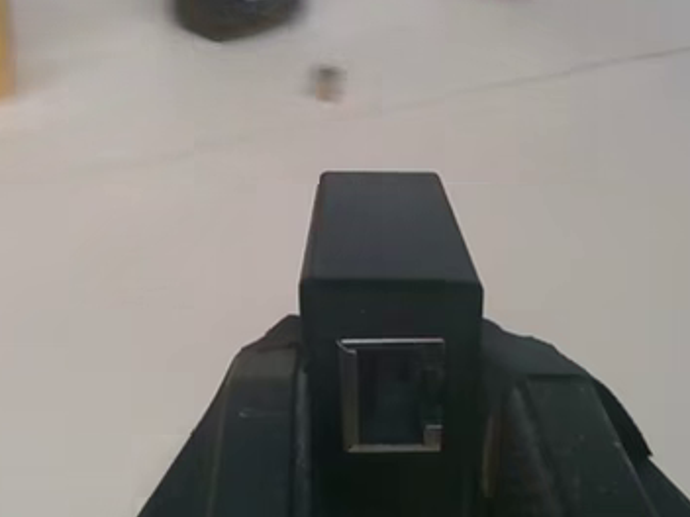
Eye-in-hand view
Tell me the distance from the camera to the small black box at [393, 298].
Approx. 7.9 cm.
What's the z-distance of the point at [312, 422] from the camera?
Approx. 8.1 cm.
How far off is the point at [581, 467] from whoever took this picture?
Approx. 6.6 cm.
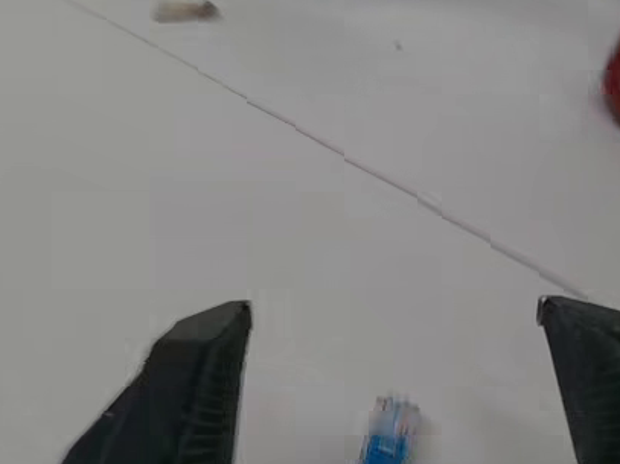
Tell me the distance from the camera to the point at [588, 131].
Approx. 25.7 cm.
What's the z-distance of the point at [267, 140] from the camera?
Approx. 22.5 cm.
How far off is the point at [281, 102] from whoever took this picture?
Approx. 24.1 cm.
